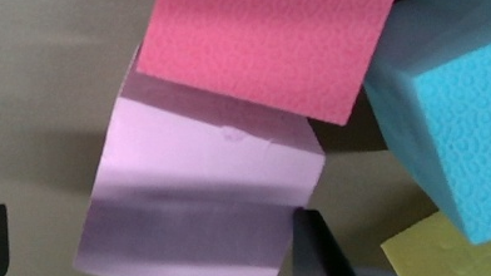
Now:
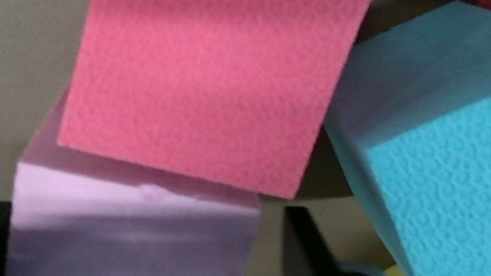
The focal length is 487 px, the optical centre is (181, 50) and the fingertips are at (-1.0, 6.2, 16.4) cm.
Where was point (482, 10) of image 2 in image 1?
out of view
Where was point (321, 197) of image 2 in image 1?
[361, 150]
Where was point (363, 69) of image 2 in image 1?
[402, 22]
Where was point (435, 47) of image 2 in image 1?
out of view
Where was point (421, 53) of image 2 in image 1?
[457, 4]
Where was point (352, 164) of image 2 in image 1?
[393, 107]
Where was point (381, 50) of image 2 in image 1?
[418, 6]
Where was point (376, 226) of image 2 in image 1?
[413, 171]
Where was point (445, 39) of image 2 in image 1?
out of view
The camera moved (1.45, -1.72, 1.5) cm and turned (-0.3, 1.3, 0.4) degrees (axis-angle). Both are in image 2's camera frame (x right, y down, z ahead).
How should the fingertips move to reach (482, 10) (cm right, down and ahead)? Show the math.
Same point in image 1: out of view, so can't triangulate
Estimated depth ≈ 15.1 cm
Right of the camera = (x - centre x) * depth / focal length = (482 - 181) * 15.1 / 487 = 9.3 cm
Down from the camera = (y - centre y) * depth / focal length = (10 - 50) * 15.1 / 487 = -1.2 cm
Offset = (right, down, depth) - fingertips = (9.3, -1.2, 15.1) - (-1.0, 6.2, 16.4) = (10.3, -7.4, -1.3) cm
Between the fingers? no
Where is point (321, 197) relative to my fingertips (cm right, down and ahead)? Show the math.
Same point in image 1: (361, 150)
Lens distortion: small
With the camera's turn undone = (361, 150) rotated by (0.3, -1.3, -0.4) degrees = (349, 145)
Disparity in y = 145 - 197 = -52 px
Pixels from centre = 145 - 50 = 95 px
Depth = (focal length * move down - pixels from centre * move ahead) / disparity = (487 * (-1.72) - 95 * 1.5) / (-52) = (-837.64 - 142.5) / (-52) = -980.14 / (-52) = 18.8 cm
Right of the camera = (x - centre x) * depth / focal length = (321 - 181) * 18.8 / 487 = 5.4 cm
Down from the camera = (y - centre y) * depth / focal length = (197 - 50) * 18.8 / 487 = 5.7 cm
Offset = (right, down, depth) - fingertips = (5.4, 5.7, 18.8) - (-1.0, 6.2, 16.4) = (6.4, -0.5, 2.4) cm
Between the fingers? no
